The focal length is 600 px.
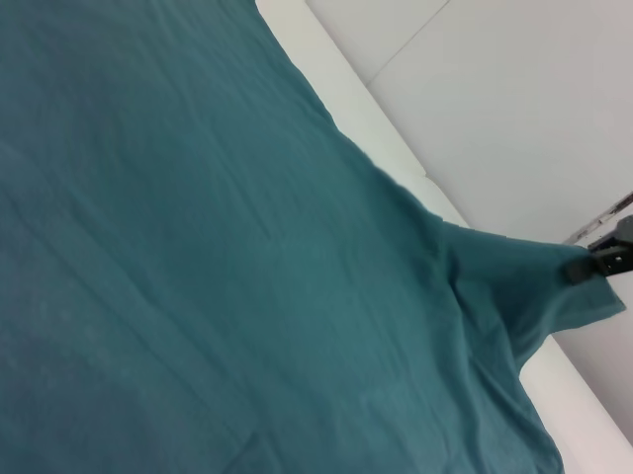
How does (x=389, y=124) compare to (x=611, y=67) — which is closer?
(x=611, y=67)

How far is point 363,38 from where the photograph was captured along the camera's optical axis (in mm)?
951

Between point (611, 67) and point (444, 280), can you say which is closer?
point (444, 280)

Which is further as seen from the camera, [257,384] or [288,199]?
[288,199]

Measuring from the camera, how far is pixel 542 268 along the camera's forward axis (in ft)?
1.77

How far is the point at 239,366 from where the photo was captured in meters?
0.29

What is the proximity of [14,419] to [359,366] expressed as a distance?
0.22 m

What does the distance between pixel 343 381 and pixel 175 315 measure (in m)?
0.12

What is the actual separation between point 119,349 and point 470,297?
0.39 m

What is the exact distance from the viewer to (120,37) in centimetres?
42.3

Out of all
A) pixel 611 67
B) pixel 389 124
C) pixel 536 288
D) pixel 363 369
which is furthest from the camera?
pixel 389 124

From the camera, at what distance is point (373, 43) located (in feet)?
3.08

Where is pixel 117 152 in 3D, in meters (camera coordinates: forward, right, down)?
(0.328, -0.104, -0.048)

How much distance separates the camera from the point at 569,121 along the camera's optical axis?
0.78m

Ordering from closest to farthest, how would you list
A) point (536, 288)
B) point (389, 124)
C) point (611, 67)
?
1. point (536, 288)
2. point (611, 67)
3. point (389, 124)

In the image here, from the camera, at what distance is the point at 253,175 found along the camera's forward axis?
43.4 centimetres

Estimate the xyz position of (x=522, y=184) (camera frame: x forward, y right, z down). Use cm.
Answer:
(81.7, 28.7, -7.7)

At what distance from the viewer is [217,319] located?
29.7 centimetres

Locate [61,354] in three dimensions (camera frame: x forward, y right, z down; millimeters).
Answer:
(218, -89, 41)

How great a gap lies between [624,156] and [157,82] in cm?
59.4

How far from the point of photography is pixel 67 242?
25.7 cm

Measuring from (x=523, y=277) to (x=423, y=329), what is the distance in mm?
131

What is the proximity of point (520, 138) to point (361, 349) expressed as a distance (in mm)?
541
